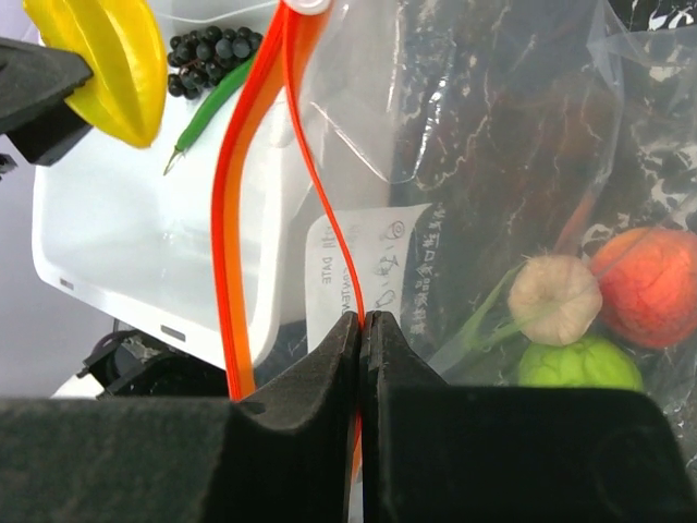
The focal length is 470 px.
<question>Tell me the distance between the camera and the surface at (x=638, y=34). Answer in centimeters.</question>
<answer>27.6</answer>
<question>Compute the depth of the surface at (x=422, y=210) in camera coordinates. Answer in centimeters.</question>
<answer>38.5</answer>
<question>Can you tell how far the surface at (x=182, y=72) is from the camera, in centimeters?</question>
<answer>57.0</answer>
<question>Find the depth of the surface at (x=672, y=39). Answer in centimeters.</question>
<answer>26.5</answer>
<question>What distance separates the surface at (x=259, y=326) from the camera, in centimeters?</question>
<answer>28.8</answer>
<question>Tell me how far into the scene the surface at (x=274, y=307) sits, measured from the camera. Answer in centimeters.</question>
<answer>28.5</answer>
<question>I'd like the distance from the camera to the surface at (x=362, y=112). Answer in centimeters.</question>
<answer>41.4</answer>
